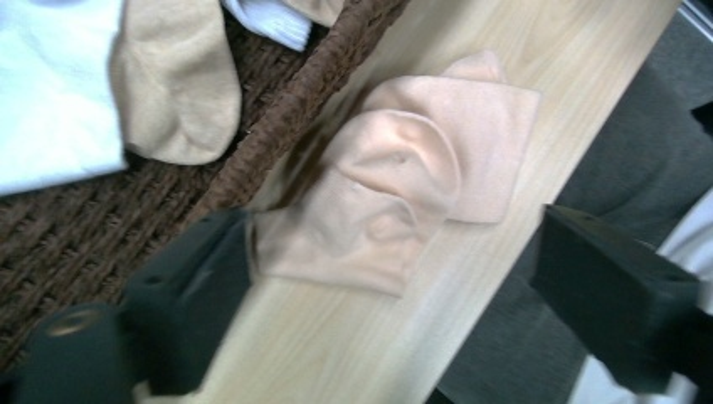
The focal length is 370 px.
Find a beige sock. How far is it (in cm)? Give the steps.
Location: (174, 76)
Opposite edges: (113, 82), (237, 82)
Span in pixels = 237 - 113 = 124 px
True span ≈ 5.8 cm
Depth = focal length × true span / span in pixels = 370 × 5.8 / 124 = 17.3 cm
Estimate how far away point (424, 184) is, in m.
0.198
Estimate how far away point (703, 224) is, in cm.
32.6
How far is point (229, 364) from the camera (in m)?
0.204
